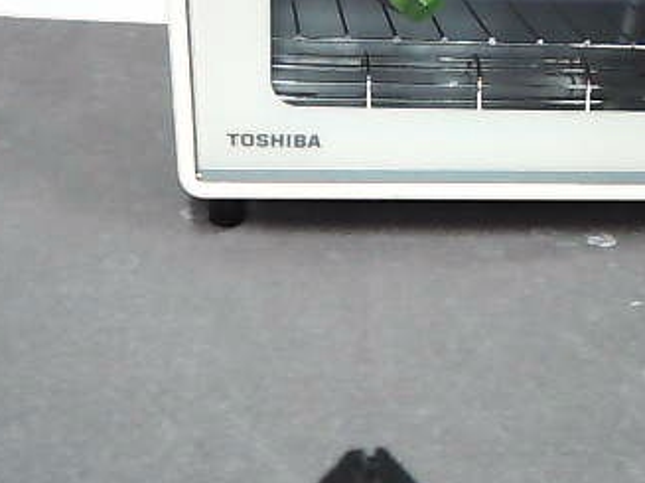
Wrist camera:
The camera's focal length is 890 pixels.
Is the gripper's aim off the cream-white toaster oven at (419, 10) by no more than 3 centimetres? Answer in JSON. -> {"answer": false}
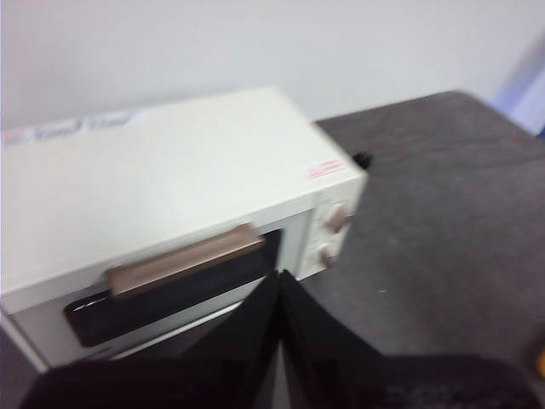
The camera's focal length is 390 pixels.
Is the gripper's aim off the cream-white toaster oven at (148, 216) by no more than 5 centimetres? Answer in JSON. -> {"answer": false}
